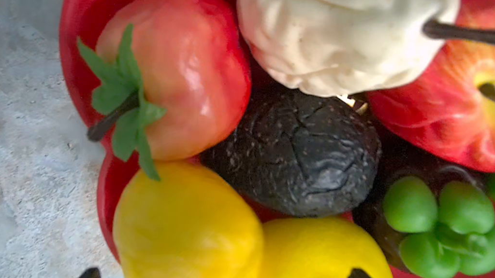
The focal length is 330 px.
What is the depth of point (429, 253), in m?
0.14
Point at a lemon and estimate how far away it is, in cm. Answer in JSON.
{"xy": [186, 226], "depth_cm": 10.7}
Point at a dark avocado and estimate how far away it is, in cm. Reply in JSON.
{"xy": [299, 154], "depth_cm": 13.0}
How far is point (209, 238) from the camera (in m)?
0.11
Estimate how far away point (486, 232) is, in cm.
13.3
